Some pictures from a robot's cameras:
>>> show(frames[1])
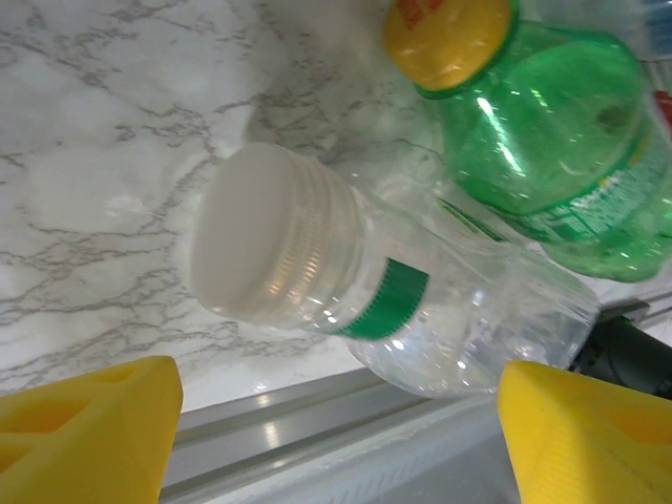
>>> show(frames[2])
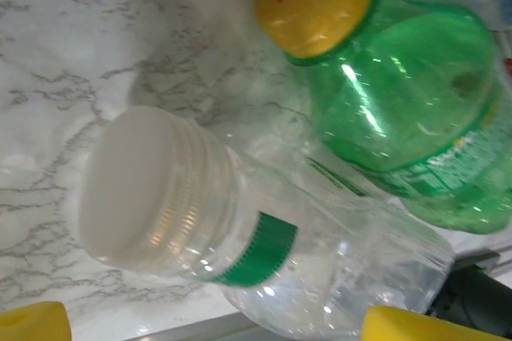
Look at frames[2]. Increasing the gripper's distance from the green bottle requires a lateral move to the left.
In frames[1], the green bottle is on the right.
